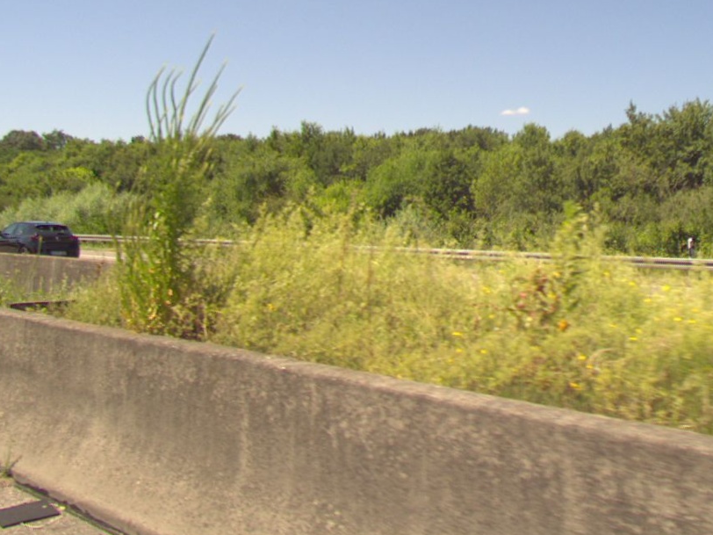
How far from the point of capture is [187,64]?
450 cm

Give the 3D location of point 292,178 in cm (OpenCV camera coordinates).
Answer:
(-476, -675, 6840)

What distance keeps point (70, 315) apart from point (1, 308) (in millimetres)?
1897

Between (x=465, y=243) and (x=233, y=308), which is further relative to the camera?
(x=465, y=243)

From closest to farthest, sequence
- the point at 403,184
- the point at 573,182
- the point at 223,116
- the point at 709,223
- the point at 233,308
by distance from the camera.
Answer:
the point at 223,116
the point at 233,308
the point at 709,223
the point at 573,182
the point at 403,184

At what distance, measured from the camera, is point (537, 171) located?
166 feet

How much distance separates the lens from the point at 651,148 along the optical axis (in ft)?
147

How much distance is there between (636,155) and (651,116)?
2166mm

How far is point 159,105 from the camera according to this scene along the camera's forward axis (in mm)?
4542

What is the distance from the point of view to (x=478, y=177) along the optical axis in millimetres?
61523

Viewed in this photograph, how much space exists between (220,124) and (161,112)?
1.12 feet

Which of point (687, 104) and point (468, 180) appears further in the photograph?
point (468, 180)

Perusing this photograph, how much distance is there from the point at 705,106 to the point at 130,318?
41.5 metres

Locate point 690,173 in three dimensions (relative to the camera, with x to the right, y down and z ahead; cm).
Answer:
(1722, -468, 4333)

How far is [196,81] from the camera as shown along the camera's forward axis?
15.1 ft

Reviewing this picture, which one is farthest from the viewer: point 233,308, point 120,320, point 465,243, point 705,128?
point 705,128

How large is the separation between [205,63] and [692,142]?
146 feet

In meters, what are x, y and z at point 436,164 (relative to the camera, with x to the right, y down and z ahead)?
(5.79, -7.13, 61.85)

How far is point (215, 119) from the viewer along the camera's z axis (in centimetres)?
470

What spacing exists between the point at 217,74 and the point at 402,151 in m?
73.7

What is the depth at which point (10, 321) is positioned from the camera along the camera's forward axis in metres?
11.1

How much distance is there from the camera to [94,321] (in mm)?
11576

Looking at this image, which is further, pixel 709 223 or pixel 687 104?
pixel 687 104
